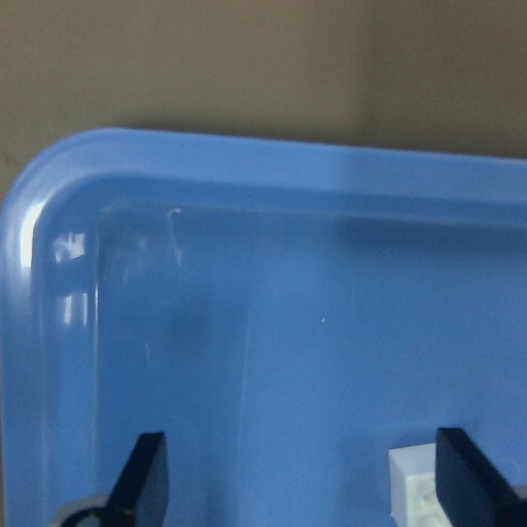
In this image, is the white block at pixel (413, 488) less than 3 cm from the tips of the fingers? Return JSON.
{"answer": false}
